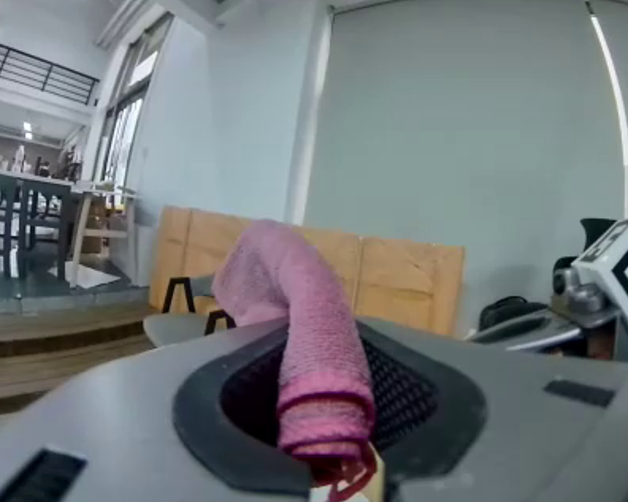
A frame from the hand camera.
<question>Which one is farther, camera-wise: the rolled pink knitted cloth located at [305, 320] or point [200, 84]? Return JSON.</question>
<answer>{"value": "point [200, 84]"}</answer>
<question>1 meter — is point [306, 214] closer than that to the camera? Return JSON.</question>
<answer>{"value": false}</answer>
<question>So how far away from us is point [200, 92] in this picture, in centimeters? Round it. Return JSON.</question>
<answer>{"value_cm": 164}</answer>
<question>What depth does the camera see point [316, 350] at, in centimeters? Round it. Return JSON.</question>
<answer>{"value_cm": 8}</answer>
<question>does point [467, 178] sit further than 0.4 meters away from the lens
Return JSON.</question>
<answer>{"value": true}</answer>
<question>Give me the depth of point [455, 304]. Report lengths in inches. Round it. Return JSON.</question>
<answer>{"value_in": 33}</answer>
